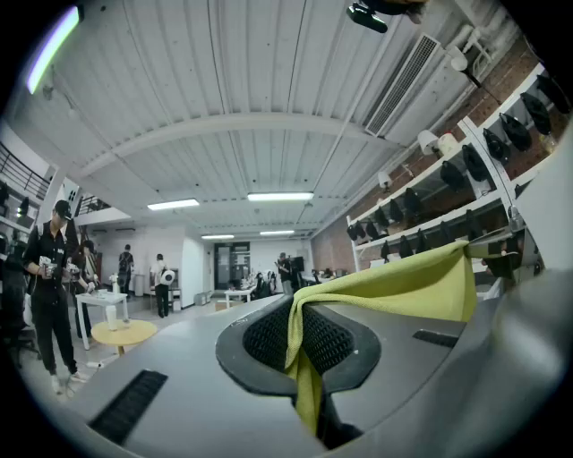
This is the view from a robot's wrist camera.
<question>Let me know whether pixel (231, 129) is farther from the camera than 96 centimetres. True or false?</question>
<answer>True.</answer>
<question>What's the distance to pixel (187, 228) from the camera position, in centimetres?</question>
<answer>Around 401.5 centimetres.</answer>
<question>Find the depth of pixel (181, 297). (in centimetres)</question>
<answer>317.0 centimetres.</answer>
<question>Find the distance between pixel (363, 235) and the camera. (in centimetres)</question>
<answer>Estimated at 183.4 centimetres.</answer>
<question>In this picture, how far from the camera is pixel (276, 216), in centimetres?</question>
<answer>Depth: 432.5 centimetres.</answer>
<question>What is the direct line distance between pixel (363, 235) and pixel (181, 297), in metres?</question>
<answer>Around 4.976 metres, point to point.</answer>
